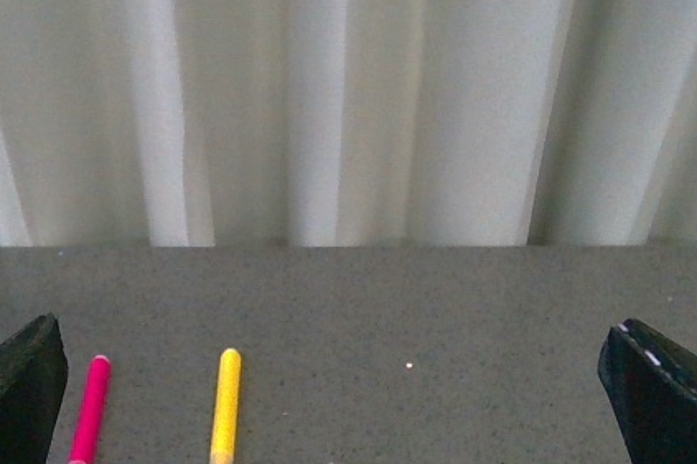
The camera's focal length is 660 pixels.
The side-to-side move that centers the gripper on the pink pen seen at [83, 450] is 12.9 centimetres to the left.
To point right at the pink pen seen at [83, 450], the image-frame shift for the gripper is down.
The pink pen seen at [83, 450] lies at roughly 42.1 centimetres from the camera.
